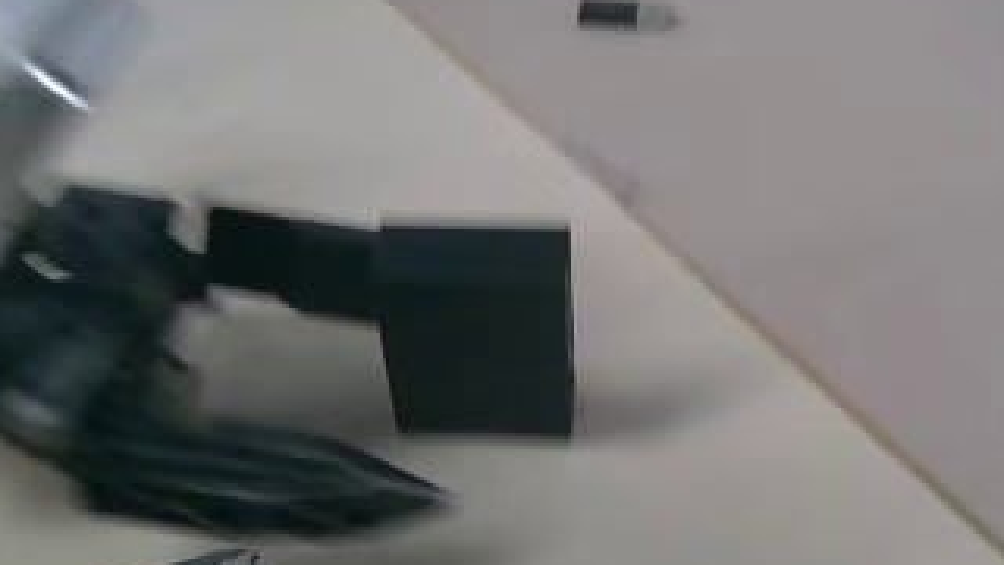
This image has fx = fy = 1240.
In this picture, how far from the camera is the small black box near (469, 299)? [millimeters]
270 millimeters or so.
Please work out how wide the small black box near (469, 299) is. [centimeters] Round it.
4 centimeters or so.
